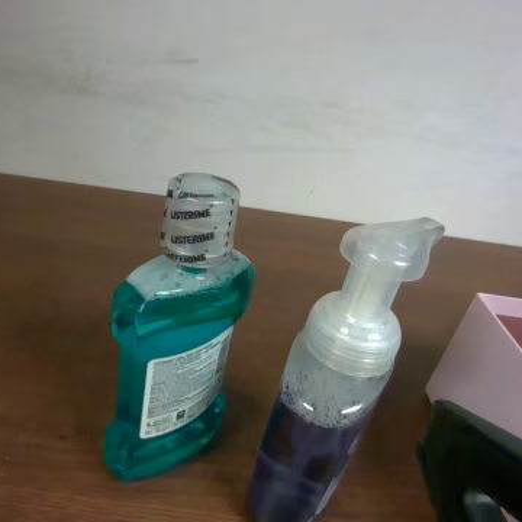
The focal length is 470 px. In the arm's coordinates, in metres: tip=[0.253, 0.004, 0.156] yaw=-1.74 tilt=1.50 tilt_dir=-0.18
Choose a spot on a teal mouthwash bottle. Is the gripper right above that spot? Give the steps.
Teal mouthwash bottle: at (180, 302)
Spot straight below the gripper: below the picture
Error right in the picture ≈ -0.002 m
Error up in the picture ≈ 0.103 m
Picture right, in the arm's axes = (cos(yaw), sin(yaw)) = (cos(-1.74), sin(-1.74)) = (-0.168, -0.986)
Picture up, in the arm's axes = (-sin(yaw), cos(yaw)) = (0.986, -0.168)
Move = error right · picture right + error up · picture up = -0.002 · (-0.168, -0.986) + 0.103 · (0.986, -0.168) = (0.102, -0.015) m
New position = tip + move = (0.253, 0.004) + (0.102, -0.015) = (0.355, -0.011) m
Length of the move = √(0.102² + (-0.015)²) = 0.103 m
Lined up (within 0.02 m)? 0.103 ≥ 0.02, so no
